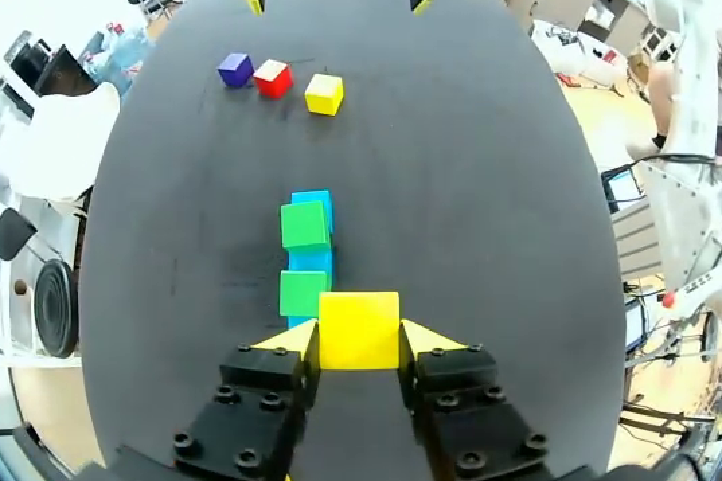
For an observer way out past the yellow cube @ (359, 321) and the purple cube @ (235, 69), facing the camera, which would be the background object, the yellow cube @ (359, 321) or the purple cube @ (235, 69)?
The yellow cube.
To push the purple cube @ (235, 69) away from the yellow cube @ (359, 321), should I put my hand on the left or right side of the purple cube @ (235, 69), as seen from the camera?
Right.
Working leftmost-first in the camera view, which should be grasped before the other, the purple cube @ (235, 69) or the yellow cube @ (359, 321)?
The purple cube.
If the yellow cube @ (359, 321) and the green cube @ (305, 230) were lined up directly in front of the lens without changing how far each is from it, which would be at least partly hidden, the yellow cube @ (359, 321) or the green cube @ (305, 230)?
The green cube.
If this image loads line by line from the top down, which of the purple cube @ (235, 69) or the yellow cube @ (359, 321) appears on screen first?
The purple cube.
If a ripple spread out evenly in all directions from the camera, which object would it pass second, the green cube @ (305, 230) or the purple cube @ (235, 69)?
The purple cube.
